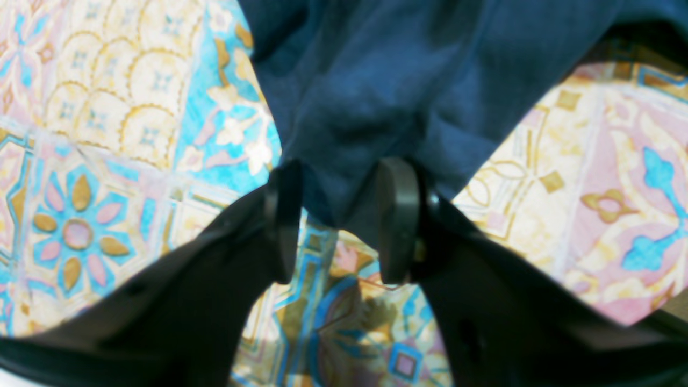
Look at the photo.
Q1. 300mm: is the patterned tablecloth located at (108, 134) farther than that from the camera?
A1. Nope.

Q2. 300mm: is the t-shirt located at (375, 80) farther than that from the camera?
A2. Nope.

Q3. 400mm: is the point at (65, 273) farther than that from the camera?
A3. Nope.

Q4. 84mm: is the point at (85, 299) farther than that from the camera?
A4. Yep.

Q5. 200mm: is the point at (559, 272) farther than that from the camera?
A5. Nope.

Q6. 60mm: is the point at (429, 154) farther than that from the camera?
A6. Yep.

